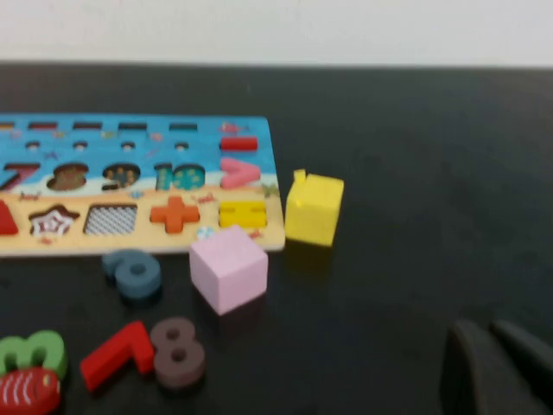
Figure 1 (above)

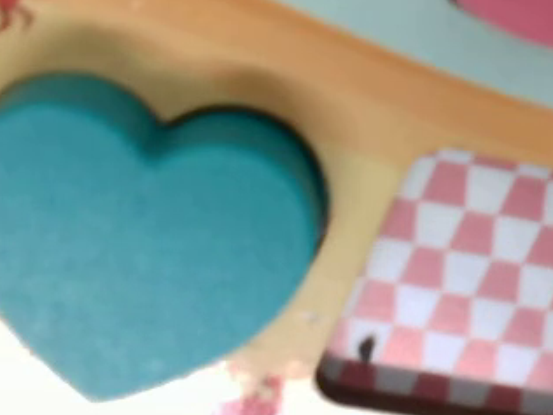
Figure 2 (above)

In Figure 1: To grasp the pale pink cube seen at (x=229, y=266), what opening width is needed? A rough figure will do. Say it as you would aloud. Forty-four millimetres.
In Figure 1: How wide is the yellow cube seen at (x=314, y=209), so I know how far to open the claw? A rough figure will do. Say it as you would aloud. Thirty-three millimetres.
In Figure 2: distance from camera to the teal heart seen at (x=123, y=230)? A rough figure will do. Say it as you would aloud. One hundred eight millimetres.
